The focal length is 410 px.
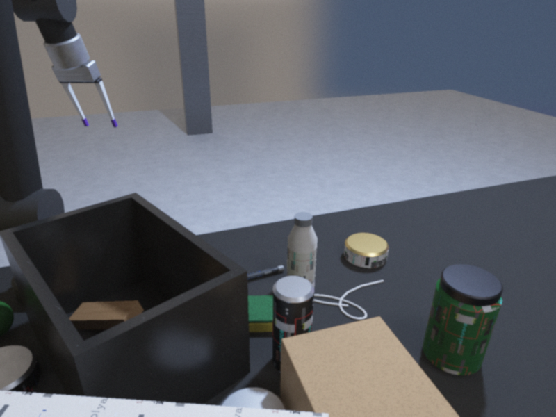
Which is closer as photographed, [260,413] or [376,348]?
[260,413]

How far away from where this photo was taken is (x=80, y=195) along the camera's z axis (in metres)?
2.704

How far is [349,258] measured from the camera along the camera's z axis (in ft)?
2.628

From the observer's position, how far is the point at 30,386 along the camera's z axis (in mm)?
526

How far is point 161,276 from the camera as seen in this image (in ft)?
2.221

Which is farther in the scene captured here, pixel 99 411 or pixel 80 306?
pixel 80 306

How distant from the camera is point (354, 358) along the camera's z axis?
0.462m

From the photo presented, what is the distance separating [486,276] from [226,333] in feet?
1.142

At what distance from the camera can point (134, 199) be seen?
2.182 ft

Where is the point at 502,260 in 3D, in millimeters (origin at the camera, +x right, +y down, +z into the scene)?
(448, 105, 820)

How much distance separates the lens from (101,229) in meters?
0.655

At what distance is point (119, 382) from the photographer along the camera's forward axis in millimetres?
417

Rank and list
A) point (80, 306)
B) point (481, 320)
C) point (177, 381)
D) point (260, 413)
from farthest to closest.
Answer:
point (80, 306)
point (481, 320)
point (177, 381)
point (260, 413)

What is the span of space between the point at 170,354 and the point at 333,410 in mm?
184

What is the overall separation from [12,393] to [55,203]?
442mm

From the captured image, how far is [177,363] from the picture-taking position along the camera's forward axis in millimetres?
464

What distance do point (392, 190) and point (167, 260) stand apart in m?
2.401

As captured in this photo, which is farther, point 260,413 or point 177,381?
point 177,381

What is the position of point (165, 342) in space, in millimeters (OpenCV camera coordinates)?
(-121, 145, 441)

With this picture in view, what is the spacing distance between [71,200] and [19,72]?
2.264m

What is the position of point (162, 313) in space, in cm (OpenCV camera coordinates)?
(-11.9, 10.8, 42.4)

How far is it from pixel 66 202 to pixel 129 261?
7.193 ft

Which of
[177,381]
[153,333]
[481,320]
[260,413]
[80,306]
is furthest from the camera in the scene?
[80,306]
